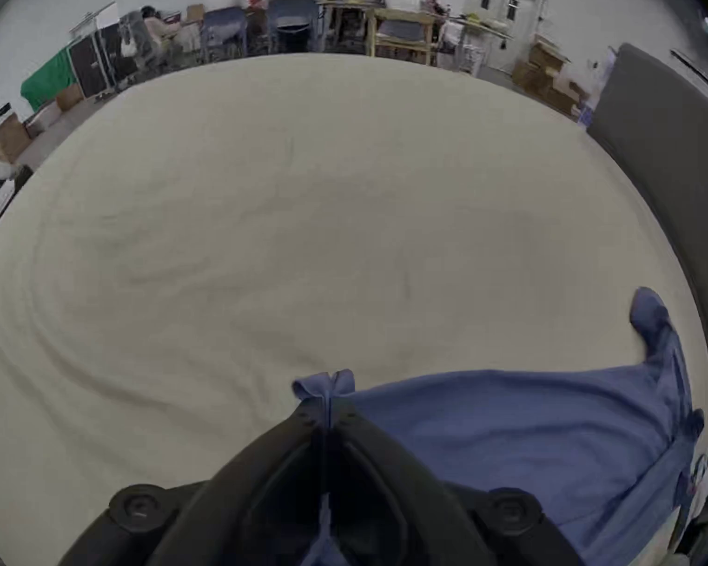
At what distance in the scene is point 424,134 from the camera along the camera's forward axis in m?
0.38

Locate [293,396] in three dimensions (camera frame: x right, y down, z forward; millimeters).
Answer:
(-42, 81, 172)

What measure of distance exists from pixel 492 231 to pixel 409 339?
174mm

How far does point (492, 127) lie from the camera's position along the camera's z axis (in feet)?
1.48

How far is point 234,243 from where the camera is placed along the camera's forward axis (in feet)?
0.77

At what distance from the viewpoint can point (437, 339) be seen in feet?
0.68

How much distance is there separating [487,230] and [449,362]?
6.53 inches

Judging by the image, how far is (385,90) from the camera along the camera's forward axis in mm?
493

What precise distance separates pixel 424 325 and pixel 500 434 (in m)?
0.11

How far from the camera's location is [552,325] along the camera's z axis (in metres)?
0.22

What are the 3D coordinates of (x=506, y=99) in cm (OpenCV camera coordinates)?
(51.7, -59.5, 63.9)

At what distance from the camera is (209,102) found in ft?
1.43

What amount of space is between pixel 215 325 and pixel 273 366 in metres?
0.06

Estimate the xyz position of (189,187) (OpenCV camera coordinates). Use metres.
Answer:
(-0.204, -0.124, 0.276)

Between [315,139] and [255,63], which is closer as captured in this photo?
[315,139]

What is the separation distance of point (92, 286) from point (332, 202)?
28.8 cm

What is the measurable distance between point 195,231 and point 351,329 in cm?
19.0

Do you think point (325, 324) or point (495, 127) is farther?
point (495, 127)

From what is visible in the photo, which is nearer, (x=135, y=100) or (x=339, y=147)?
(x=339, y=147)

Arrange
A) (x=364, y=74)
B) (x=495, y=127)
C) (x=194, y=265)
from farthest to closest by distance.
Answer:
(x=364, y=74) → (x=495, y=127) → (x=194, y=265)

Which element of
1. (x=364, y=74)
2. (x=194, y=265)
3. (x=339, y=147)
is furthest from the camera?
(x=364, y=74)

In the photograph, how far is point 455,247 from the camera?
25.8 cm

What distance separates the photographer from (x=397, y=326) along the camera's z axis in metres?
0.21
